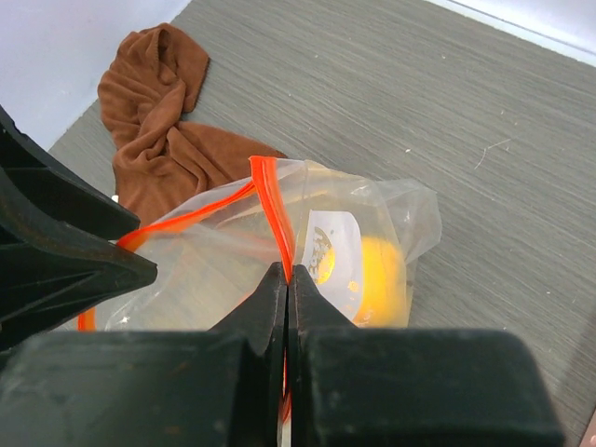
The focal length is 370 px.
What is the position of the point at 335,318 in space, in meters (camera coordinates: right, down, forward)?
(0.010, 0.022, 0.089)

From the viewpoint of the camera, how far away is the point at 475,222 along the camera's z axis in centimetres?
40.7

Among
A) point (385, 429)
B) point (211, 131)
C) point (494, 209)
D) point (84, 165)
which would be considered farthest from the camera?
point (84, 165)

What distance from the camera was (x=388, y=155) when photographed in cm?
45.5

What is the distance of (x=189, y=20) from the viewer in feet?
2.01

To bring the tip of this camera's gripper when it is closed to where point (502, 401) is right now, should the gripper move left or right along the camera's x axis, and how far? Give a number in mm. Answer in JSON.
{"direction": "right", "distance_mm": 20}

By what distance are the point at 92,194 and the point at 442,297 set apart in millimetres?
345

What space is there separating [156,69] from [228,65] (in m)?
0.11

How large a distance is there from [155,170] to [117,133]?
101mm

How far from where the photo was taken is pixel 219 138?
0.51m

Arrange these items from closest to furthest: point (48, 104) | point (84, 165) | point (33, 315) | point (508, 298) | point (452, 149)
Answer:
point (33, 315), point (508, 298), point (452, 149), point (84, 165), point (48, 104)

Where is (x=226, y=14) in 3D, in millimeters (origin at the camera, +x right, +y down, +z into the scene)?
(-109, -351, 597)

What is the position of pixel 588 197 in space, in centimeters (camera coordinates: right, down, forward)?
(31.6, -3.2, 38.8)

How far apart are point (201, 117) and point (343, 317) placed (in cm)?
50.6

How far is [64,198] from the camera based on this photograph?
17.7 centimetres

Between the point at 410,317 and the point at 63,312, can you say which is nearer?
the point at 63,312

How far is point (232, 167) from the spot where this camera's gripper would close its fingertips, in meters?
0.37

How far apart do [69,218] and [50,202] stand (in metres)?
0.01

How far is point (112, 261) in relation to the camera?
16.9cm

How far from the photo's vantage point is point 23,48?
538 mm

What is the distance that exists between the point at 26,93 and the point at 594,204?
78.8 centimetres

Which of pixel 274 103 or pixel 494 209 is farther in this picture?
pixel 274 103

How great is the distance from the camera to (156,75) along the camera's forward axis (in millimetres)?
557

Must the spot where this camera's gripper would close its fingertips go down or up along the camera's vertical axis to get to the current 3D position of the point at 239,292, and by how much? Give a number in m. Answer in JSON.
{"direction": "down", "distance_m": 0.060}

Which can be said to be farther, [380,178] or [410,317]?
[380,178]

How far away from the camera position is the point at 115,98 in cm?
54.8

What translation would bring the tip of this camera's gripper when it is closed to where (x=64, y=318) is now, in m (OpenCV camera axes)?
(-0.106, 0.026, 0.023)
